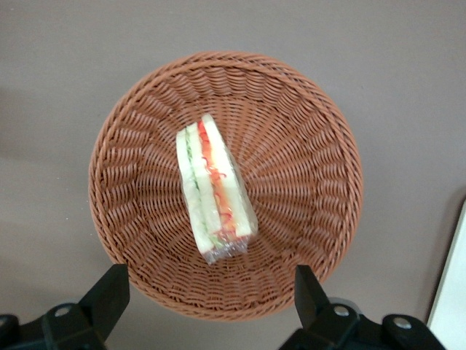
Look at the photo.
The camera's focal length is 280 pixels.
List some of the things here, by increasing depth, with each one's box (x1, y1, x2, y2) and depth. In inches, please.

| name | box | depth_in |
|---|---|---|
| wrapped sandwich | [176, 114, 258, 264] | 9.2 |
| brown wicker basket | [90, 52, 363, 321] | 13.1 |

